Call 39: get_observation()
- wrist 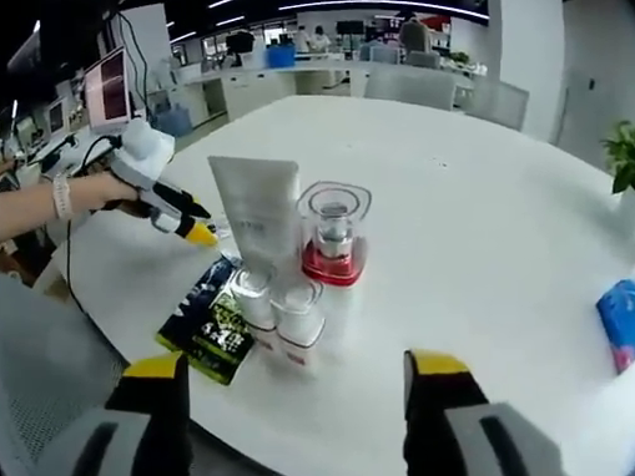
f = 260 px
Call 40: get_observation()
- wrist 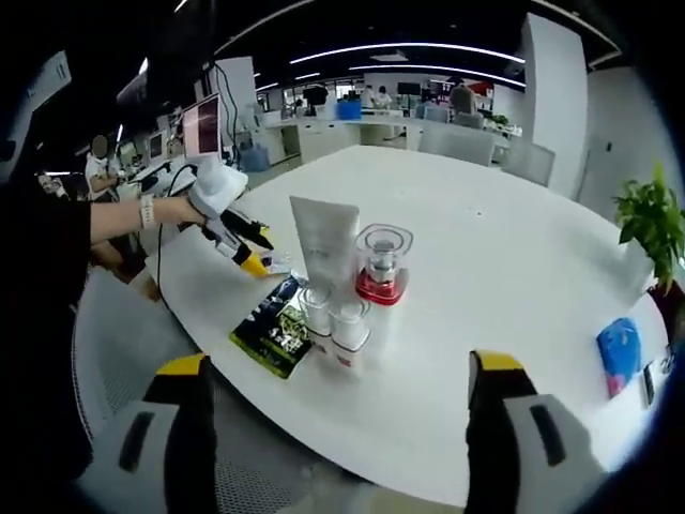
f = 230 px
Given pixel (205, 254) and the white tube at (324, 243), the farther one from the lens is pixel (205, 254).
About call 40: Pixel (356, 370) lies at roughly 211 mm from the camera.
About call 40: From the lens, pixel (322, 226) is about 169 mm away.
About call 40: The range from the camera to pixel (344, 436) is 176 mm.
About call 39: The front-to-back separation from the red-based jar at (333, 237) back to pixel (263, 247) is 23 mm.
